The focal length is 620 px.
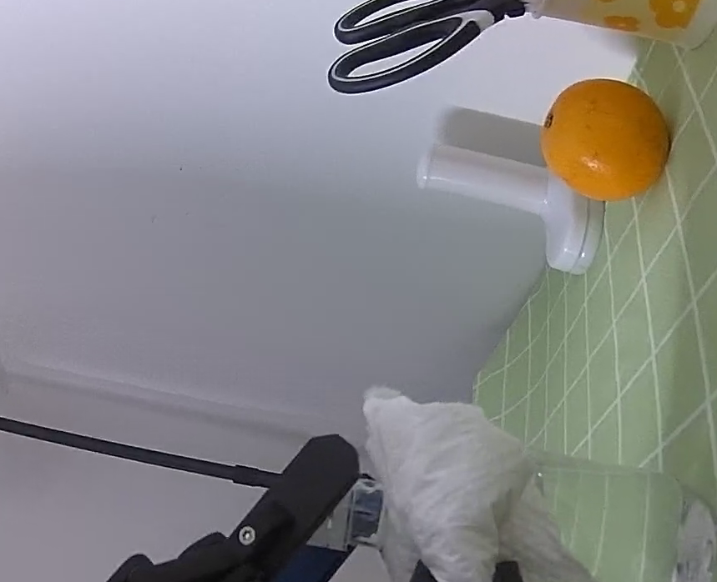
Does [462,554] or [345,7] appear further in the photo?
[345,7]

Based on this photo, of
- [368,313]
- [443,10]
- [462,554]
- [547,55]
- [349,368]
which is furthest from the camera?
[349,368]

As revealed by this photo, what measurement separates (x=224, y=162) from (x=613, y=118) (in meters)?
0.306

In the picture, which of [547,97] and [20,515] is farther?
[20,515]

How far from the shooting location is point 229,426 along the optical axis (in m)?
0.804

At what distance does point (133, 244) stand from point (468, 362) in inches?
13.74

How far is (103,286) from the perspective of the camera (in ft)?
2.070

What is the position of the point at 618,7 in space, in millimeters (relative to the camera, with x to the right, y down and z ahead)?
(108, -134, 242)

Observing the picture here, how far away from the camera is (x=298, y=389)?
71.5 cm

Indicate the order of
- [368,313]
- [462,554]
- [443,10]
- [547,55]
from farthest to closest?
1. [368,313]
2. [547,55]
3. [443,10]
4. [462,554]

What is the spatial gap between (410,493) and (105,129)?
1.462 feet

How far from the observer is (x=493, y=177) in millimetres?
385

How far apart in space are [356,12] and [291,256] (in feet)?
0.828

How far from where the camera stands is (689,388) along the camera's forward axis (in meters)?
0.202

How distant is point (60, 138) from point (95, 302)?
0.229 metres

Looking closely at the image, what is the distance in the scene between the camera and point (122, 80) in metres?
0.427

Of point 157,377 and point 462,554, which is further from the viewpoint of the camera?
point 157,377

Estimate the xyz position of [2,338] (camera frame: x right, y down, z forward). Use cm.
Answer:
(-49.3, 3.7, 75.4)

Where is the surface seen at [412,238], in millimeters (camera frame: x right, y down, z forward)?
(43, -42, 498)

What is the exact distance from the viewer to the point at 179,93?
0.430 metres

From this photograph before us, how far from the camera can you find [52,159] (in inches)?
19.68

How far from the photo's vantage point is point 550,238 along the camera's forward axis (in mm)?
385

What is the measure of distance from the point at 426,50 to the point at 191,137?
224 mm
